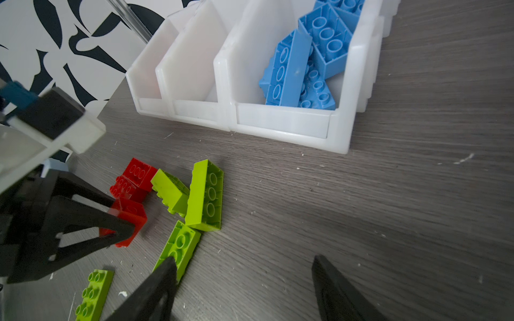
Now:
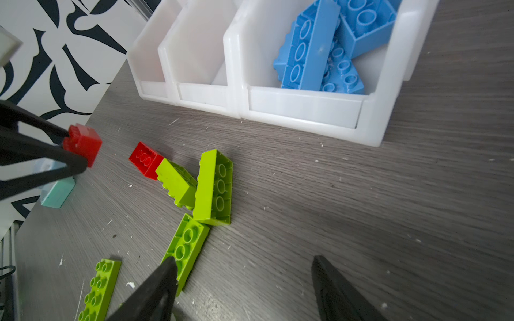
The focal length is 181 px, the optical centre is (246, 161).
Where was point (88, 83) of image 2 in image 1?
[86, 100]
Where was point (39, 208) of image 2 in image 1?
hidden
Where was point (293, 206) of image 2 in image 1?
[277, 210]
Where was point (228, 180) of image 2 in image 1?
[219, 188]
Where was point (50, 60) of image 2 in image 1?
[51, 78]
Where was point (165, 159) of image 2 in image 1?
[159, 170]
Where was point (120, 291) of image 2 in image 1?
[112, 301]
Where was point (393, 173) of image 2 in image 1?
[362, 177]
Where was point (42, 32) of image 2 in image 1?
[45, 52]
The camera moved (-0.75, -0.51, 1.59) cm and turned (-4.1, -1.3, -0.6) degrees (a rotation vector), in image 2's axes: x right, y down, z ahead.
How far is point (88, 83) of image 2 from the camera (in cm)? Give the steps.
In image 1: (86, 100)
Lens distortion: small
Corrected for the turn = (86, 100) rotated by (4.1, 1.3, 0.6) degrees = (90, 85)
Disparity in x = 90 - 88 = 2 px, too small to triangulate
Estimated depth: about 57.1 cm
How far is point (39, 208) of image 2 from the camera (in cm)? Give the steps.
In image 1: hidden, so can't triangulate
Estimated depth: about 45.4 cm
